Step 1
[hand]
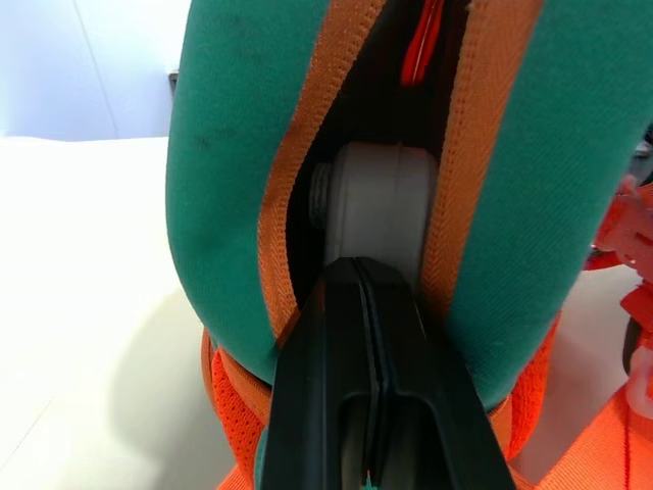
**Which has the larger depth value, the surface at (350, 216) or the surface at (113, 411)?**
surface at (113, 411)

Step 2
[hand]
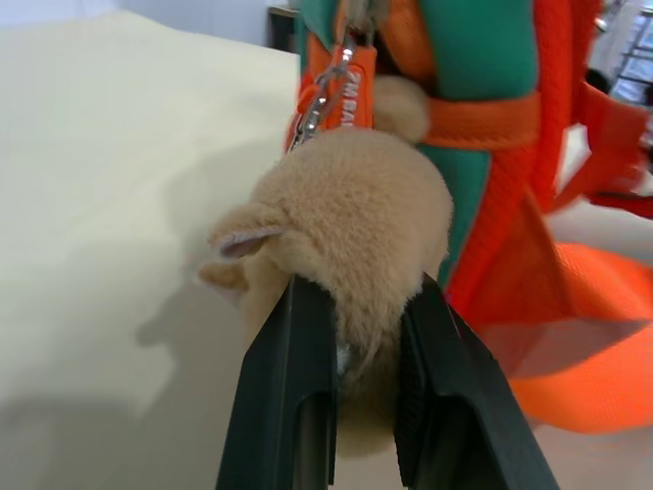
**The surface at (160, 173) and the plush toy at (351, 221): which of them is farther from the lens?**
surface at (160, 173)

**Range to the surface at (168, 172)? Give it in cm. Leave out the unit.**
25.2

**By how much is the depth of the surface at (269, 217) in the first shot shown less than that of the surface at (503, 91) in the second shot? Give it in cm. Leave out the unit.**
2.9

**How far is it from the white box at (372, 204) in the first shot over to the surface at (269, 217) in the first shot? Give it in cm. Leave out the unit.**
2.1

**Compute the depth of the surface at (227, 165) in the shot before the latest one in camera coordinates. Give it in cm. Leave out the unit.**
7.0

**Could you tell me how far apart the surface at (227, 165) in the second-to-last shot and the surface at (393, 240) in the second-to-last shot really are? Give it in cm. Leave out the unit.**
3.6

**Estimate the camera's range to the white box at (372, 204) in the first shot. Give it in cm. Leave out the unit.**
8.2

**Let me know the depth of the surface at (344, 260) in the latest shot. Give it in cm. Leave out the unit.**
7.1

